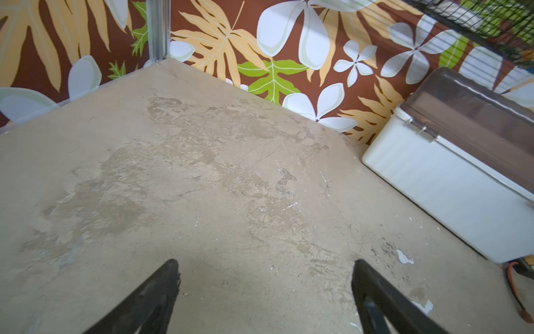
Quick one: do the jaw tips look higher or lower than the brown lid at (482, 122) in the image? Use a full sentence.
The jaw tips are lower in the image.
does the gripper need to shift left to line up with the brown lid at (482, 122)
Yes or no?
No
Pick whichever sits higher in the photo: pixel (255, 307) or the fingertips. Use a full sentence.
The fingertips are higher in the photo.
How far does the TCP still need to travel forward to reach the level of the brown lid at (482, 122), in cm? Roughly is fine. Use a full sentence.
Only counting the approach direction, the brown lid at (482, 122) is forward of the fingertip plane by 24cm.
